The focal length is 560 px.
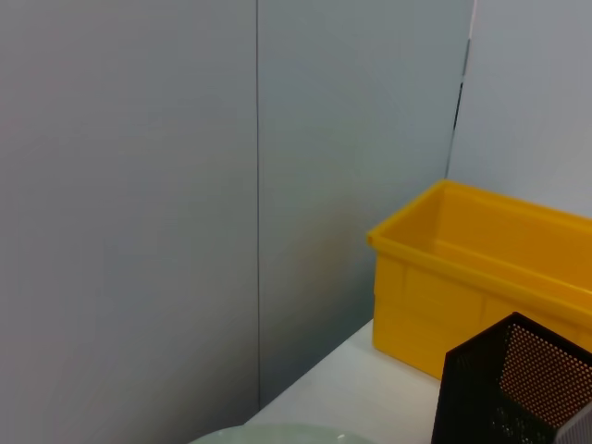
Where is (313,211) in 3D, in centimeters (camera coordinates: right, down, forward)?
(2.1, -1.2, 50.5)

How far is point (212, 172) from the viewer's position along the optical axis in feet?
1.252

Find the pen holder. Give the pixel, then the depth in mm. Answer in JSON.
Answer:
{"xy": [519, 388], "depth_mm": 376}

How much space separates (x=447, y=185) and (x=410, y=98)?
0.412 feet

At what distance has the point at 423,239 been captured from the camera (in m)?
0.516

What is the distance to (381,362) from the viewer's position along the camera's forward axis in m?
0.481

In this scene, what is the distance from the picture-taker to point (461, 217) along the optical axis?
522mm

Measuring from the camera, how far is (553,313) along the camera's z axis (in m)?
0.364

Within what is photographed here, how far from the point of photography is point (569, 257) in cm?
47.6

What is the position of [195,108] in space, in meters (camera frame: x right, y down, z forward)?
(-0.058, -0.072, 0.352)

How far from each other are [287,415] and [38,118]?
0.903 feet

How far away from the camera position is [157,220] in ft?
1.162

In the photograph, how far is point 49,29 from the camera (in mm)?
263

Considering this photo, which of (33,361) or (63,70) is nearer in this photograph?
(63,70)

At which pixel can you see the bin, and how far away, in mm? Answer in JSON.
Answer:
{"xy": [480, 286], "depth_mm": 391}

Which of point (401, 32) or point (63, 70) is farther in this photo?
point (401, 32)

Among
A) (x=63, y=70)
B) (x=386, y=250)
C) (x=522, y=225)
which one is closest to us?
(x=63, y=70)

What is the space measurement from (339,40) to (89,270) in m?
0.269
